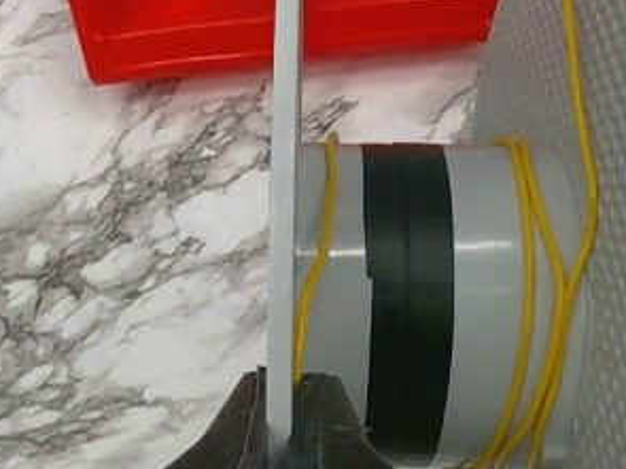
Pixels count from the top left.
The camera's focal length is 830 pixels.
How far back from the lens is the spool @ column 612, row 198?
6.1 inches from the camera.
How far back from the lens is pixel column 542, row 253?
6.7 inches from the camera.
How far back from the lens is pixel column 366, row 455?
4.0 inches from the camera.
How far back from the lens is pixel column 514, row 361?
6.7 inches from the camera.
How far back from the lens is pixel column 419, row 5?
18.2 inches from the camera.
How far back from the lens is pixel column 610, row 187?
6.2 inches from the camera.
